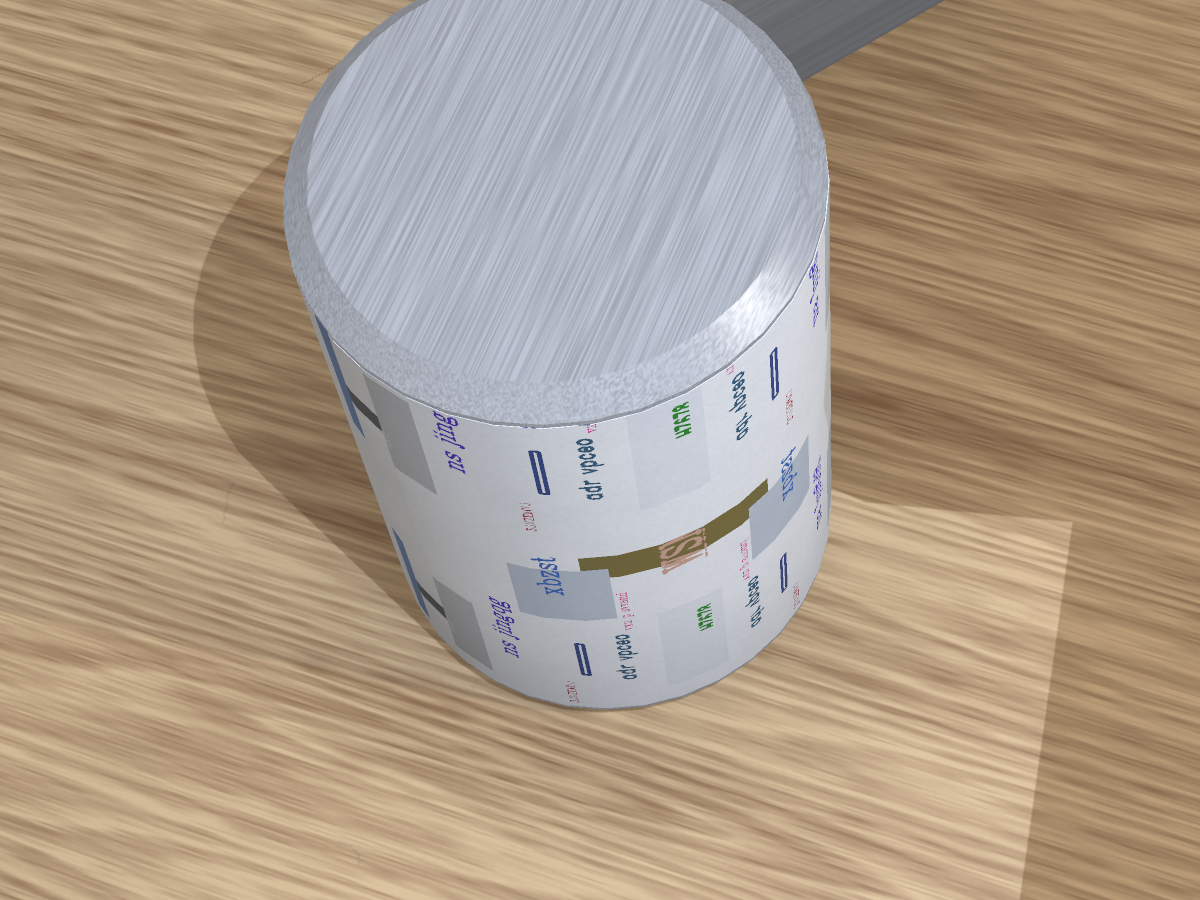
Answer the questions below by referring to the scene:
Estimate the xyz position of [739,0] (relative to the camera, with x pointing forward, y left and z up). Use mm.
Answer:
(448, -24, 78)

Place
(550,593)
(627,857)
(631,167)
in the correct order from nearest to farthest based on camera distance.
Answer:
(631,167), (550,593), (627,857)

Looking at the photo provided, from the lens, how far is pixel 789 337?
13.69 inches

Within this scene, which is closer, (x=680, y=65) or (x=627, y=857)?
(x=680, y=65)

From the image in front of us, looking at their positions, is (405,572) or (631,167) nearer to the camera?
(631,167)

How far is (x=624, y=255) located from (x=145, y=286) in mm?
159

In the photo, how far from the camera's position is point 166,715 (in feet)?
1.428

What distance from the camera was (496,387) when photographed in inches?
13.12

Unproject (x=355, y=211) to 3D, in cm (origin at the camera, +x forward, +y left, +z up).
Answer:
(34.6, 3.3, 3.2)

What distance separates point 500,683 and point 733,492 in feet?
0.250

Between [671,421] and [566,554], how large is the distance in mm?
38

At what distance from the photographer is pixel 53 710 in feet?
1.435

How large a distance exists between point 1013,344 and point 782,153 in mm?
121

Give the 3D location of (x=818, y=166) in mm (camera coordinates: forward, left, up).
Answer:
(347, -29, 38)

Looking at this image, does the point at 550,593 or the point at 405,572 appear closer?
the point at 550,593

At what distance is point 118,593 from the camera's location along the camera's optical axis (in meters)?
0.446

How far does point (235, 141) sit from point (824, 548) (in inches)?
5.50

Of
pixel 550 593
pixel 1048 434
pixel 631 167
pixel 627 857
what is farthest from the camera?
pixel 1048 434

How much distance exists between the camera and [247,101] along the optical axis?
1.608ft

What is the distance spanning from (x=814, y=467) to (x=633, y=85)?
0.242 ft

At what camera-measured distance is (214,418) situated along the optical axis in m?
0.460

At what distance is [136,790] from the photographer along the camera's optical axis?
430mm

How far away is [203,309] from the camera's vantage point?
0.470 metres
